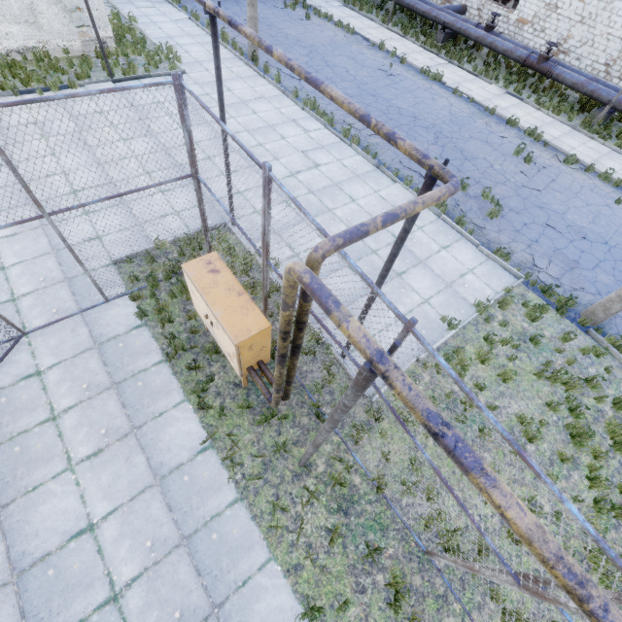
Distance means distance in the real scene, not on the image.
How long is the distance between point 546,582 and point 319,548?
3165 mm

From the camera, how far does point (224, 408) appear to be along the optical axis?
19.3ft

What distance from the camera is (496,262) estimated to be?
9266mm

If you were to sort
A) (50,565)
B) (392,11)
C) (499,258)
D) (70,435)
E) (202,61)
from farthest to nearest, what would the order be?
(392,11) > (202,61) > (499,258) > (70,435) > (50,565)

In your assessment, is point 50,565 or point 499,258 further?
point 499,258

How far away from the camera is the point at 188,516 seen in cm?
498

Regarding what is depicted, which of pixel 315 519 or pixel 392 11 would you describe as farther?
pixel 392 11

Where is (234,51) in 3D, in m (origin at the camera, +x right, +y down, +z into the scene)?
(-3.67, -12.45, 14.95)

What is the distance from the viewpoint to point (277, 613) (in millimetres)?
4492

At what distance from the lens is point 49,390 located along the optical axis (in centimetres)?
573

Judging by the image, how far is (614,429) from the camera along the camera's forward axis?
6562 millimetres

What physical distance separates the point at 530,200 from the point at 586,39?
15943 mm

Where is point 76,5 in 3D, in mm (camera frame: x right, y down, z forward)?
(-9056, -11794, 12000)

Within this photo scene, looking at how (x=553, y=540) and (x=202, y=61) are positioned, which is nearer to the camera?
(x=553, y=540)

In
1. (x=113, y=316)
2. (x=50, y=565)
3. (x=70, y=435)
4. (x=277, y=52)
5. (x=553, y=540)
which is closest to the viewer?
(x=553, y=540)

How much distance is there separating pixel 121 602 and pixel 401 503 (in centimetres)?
444

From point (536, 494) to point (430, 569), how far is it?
2.58 m

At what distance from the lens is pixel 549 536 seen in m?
1.43

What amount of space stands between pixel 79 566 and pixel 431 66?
2437 centimetres

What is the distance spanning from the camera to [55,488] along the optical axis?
4.95 metres

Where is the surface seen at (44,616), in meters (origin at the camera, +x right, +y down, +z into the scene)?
(-3.59, 4.11, 4.18)

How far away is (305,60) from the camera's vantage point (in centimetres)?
1585

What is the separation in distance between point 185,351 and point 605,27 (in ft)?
91.0
